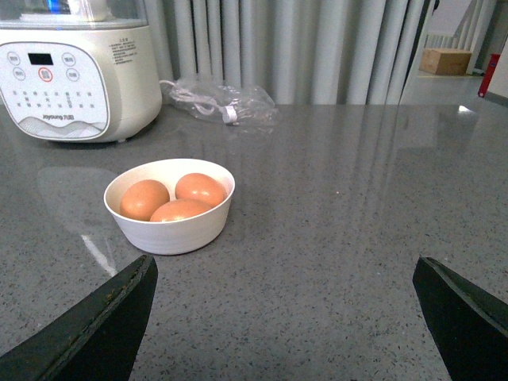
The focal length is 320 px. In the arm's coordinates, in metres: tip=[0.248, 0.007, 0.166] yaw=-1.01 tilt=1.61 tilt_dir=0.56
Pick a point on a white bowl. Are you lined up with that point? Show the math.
White bowl: at (175, 237)
Going straight down, the gripper lands: below the picture
Offset right in the picture ≈ -0.074 m
Offset up in the picture ≈ 0.132 m
Picture right, in the arm's axes = (cos(yaw), sin(yaw)) = (cos(-1.01), sin(-1.01)) = (0.532, -0.847)
Picture up, in the arm's axes = (-sin(yaw), cos(yaw)) = (0.847, 0.532)
Move = offset right × picture right + offset up × picture up = -0.074 × (0.532, -0.847) + 0.132 × (0.847, 0.532) = (0.072, 0.133) m
New position = tip + move = (0.248, 0.007) + (0.072, 0.133) = (0.320, 0.140) m
Distance to move = √(0.072² + 0.133²) = 0.151 m
Lined up (within 0.02 m)? 0.151 ≥ 0.02, so no
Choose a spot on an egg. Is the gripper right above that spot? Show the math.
Egg: at (144, 198)
Going straight down, the gripper lands: below the picture
Offset right in the picture ≈ -0.110 m
Offset up in the picture ≈ 0.172 m
Picture right, in the arm's axes = (cos(yaw), sin(yaw)) = (cos(-1.01), sin(-1.01)) = (0.532, -0.847)
Picture up, in the arm's axes = (-sin(yaw), cos(yaw)) = (0.847, 0.532)
Move = offset right × picture right + offset up × picture up = -0.110 × (0.532, -0.847) + 0.172 × (0.847, 0.532) = (0.087, 0.185) m
New position = tip + move = (0.248, 0.007) + (0.087, 0.185) = (0.335, 0.192) m
Distance to move = √(0.087² + 0.185²) = 0.204 m
Lined up (within 0.02 m)? 0.204 ≥ 0.02, so no
